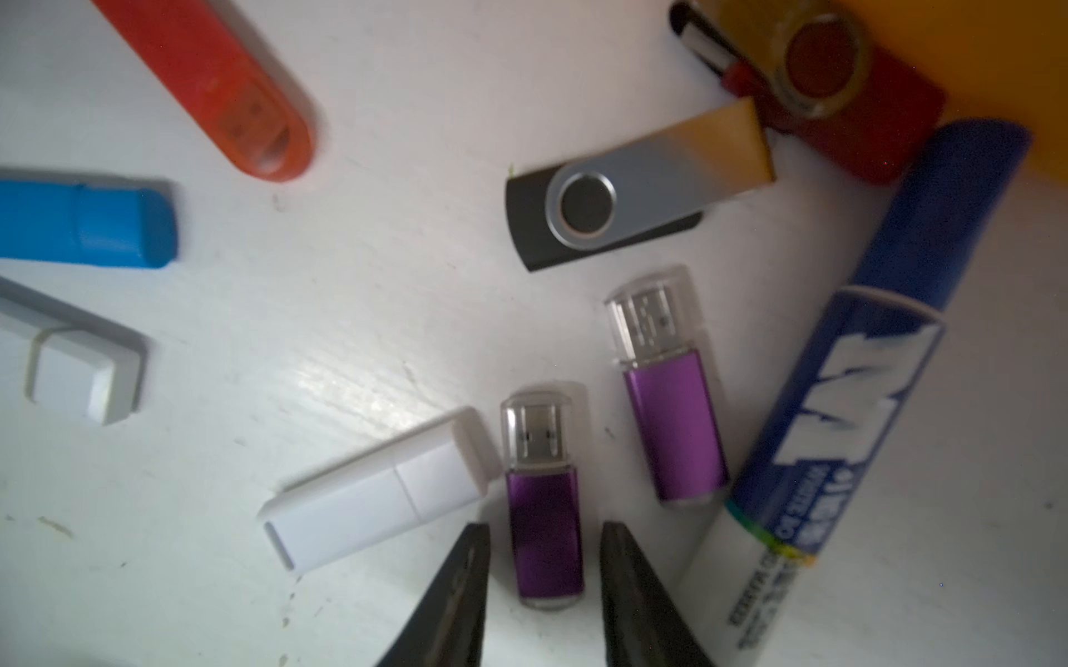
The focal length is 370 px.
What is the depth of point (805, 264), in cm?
8.6
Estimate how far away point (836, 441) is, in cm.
7.3
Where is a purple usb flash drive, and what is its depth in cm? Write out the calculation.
Pixel: (543, 480)
Edge pixels: (533, 392), (553, 608)
Size in the image = sqrt((553 - 533)^2 + (608 - 392)^2) = 217 px
Physical size ≈ 5.2 cm
Distance = focal length * physical size / size in the image = 370 * 5.2 / 217 = 8.9 cm
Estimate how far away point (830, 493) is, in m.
0.07
